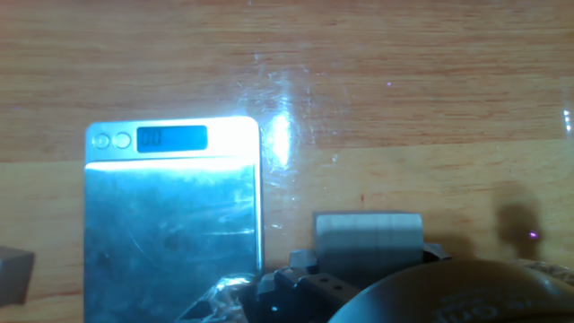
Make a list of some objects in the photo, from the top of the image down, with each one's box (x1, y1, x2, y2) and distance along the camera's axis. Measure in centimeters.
1. silver digital scale: [84, 117, 263, 323], 24.2 cm
2. gray box: [0, 247, 34, 307], 23.9 cm

